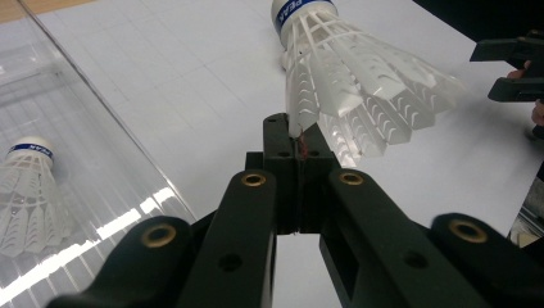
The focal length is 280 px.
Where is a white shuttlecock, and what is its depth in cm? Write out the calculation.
Location: (35, 216)
Endpoints: (35, 137), (35, 252)
Size in the image = 252 - 137 = 115 px
Real size ≈ 8.0 cm
Depth = focal length * real size / size in the image = 280 * 8.0 / 115 = 19.5 cm
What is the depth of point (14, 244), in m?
0.188
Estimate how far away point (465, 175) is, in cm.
30.8
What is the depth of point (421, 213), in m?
0.270
